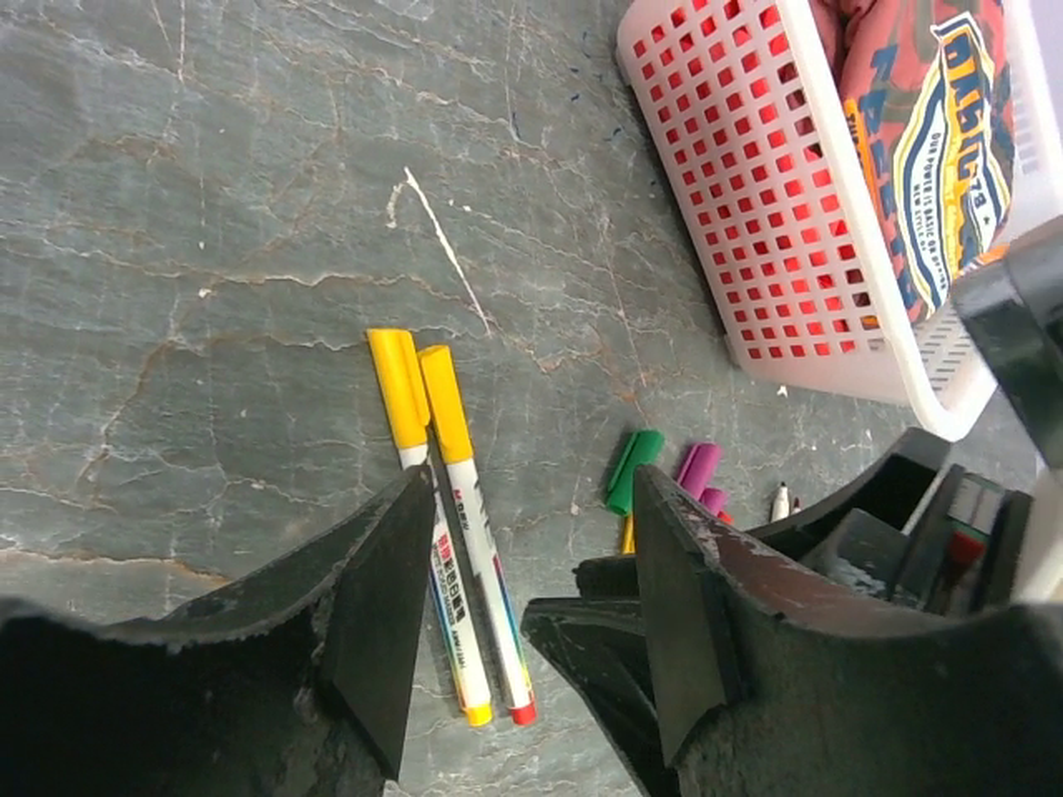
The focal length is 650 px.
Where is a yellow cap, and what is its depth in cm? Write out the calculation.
Pixel: (437, 366)
Edges: (432, 348), (460, 461)
Size in pixels = √((460 − 432)² + (461 − 348)²) = 116 px
True size ≈ 4.0 cm
Depth = focal length × true size ÷ size in pixels = 650 × 4.0 ÷ 116 = 22.4 cm
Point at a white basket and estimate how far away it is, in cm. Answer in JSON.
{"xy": [728, 75], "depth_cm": 26.3}
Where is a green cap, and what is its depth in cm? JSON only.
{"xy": [643, 447], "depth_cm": 28.8}
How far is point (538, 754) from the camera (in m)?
0.25
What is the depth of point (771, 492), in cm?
36.4
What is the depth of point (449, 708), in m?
0.22
